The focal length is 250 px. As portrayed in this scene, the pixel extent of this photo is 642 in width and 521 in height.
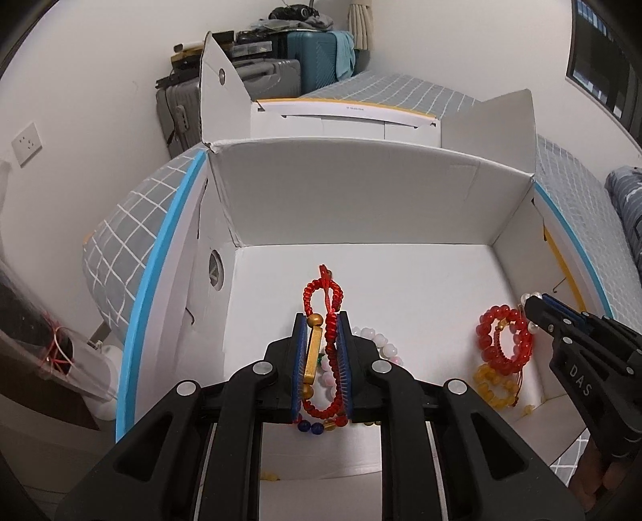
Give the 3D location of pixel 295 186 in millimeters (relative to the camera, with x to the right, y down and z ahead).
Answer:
(-20, -65, 199)

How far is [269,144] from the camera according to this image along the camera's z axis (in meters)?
0.166

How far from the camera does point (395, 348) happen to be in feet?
0.617

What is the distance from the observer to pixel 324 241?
25.7 cm

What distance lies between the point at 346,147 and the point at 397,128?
0.907ft

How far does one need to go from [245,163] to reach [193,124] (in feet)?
1.711

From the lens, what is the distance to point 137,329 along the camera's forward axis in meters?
0.080

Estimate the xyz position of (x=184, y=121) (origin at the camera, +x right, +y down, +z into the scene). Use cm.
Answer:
(-36.4, -38.3, 51.3)

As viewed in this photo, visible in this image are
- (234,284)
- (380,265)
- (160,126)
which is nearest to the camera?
(234,284)

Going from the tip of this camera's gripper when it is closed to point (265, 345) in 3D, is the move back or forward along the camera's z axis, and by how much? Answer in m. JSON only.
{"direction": "forward", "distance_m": 0.065}

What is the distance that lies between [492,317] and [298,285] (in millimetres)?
202

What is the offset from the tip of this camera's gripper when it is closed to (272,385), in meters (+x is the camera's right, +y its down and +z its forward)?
(-0.015, 0.004, -0.060)

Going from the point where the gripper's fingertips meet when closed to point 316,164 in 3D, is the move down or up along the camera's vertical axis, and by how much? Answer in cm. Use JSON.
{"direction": "up", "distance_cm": 11.3}

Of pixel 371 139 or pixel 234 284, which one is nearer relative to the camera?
pixel 371 139

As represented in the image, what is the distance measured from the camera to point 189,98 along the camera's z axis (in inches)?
17.85

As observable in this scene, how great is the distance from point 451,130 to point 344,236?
309 mm

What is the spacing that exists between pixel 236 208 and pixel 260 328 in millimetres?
109

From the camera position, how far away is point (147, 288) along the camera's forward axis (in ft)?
0.298

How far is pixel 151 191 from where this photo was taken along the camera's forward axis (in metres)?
0.305

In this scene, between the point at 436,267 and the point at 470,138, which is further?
the point at 470,138

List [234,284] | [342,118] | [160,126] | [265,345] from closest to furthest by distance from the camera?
[265,345], [234,284], [342,118], [160,126]

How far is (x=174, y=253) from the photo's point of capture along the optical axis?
115 mm

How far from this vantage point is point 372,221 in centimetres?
23.8

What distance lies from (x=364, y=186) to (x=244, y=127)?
0.722 feet

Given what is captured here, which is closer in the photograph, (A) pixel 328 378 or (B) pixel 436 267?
(A) pixel 328 378

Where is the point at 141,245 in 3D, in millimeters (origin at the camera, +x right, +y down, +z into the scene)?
(-221, -22, 249)

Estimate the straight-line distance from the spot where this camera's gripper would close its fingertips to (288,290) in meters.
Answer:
0.101
